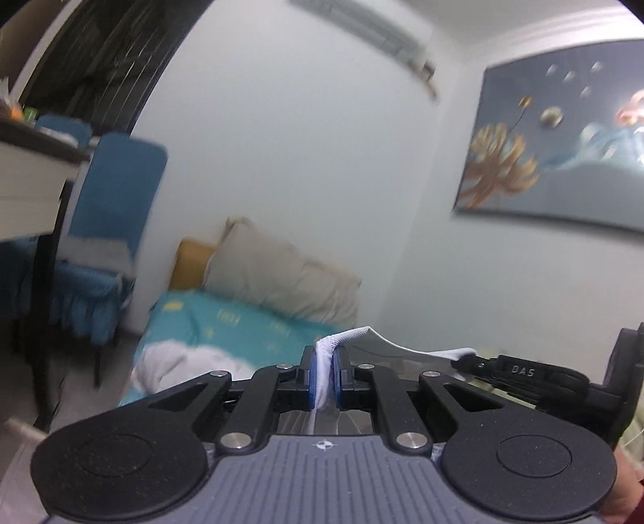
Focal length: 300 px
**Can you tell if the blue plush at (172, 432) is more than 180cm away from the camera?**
This photo doesn't show any blue plush.

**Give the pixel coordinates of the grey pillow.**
(282, 282)

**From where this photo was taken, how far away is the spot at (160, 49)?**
The photo places the spot at (160, 49) at a depth of 101.4cm.

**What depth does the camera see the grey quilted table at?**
I can't find the grey quilted table in this picture.

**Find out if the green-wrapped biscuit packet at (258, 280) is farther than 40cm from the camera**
There isn't a green-wrapped biscuit packet in this view.

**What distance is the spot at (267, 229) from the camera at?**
Looking through the camera, the spot at (267, 229) is about 136.0cm away.

